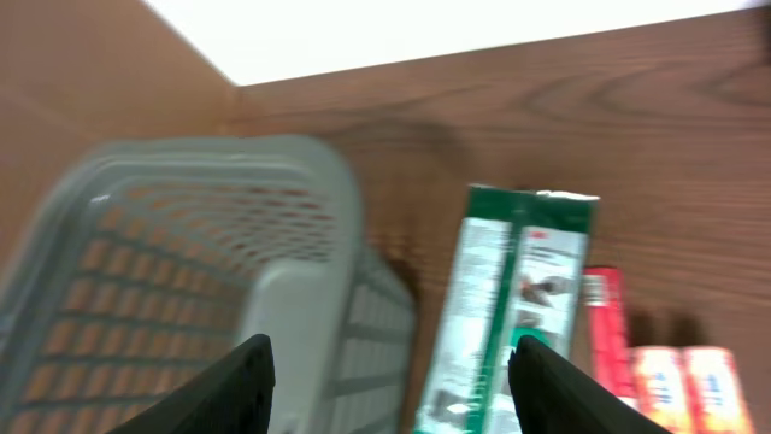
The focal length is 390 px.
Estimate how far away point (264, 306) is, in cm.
51.8
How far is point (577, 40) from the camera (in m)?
0.513
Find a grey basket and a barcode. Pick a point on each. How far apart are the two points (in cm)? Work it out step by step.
Grey basket: pixel (196, 248), depth ~ 45.0 cm
Barcode: pixel (595, 291), depth ~ 39.7 cm
Offset across the image ~ 43.4 cm
Depth offset = 45.0 - 39.7 = 5.3 cm
Straight-line distance = sqrt(offset across the image**2 + depth offset**2) = sqrt(43.4**2 + 5.3**2) = 43.7 cm
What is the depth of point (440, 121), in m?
0.546
